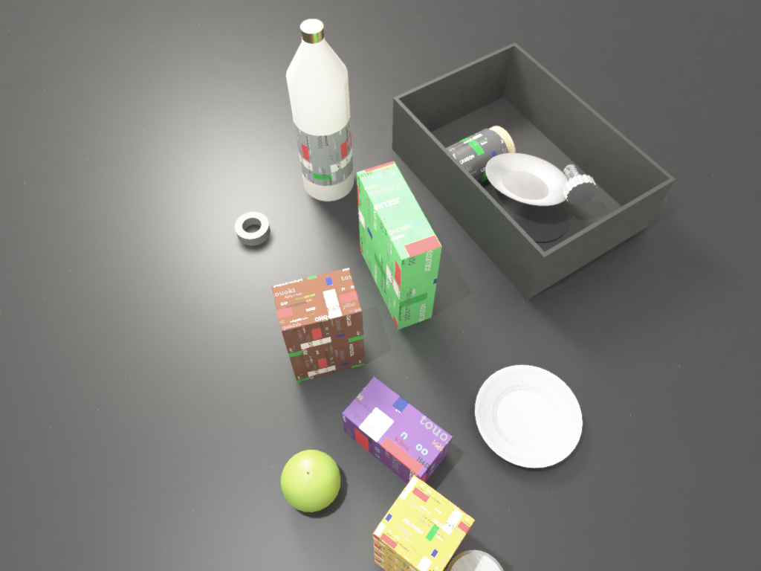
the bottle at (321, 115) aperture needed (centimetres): 8
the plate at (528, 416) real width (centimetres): 14
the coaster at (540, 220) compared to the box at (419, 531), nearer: box
